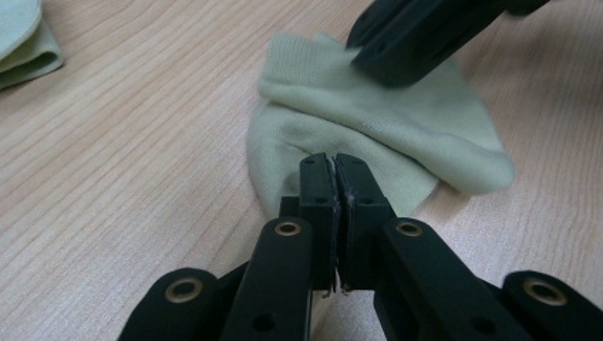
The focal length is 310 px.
the spot at (242, 199) to the crumpled pale green sock at (397, 134) straight line ... 0.059 metres
the crumpled pale green sock at (397, 134) camera range ... 0.105 metres
range to the spot at (580, 56) ... 0.163 metres
sensor-to-spot at (123, 179) distance ... 0.112 metres
the spot at (94, 279) observed depth ... 0.095 metres
estimated depth of the spot at (242, 199) ... 0.111 metres
